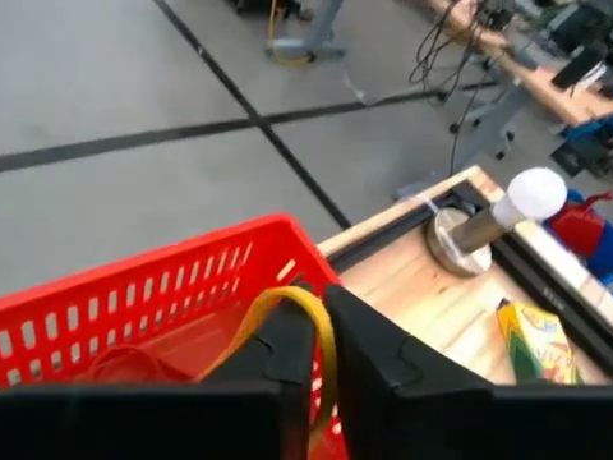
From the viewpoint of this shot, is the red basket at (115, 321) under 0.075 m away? No
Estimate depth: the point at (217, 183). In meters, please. 1.65 m
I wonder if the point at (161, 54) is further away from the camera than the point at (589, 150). Yes
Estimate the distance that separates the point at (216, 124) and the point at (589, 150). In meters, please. 1.55 m
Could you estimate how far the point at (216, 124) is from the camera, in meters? 1.87 m
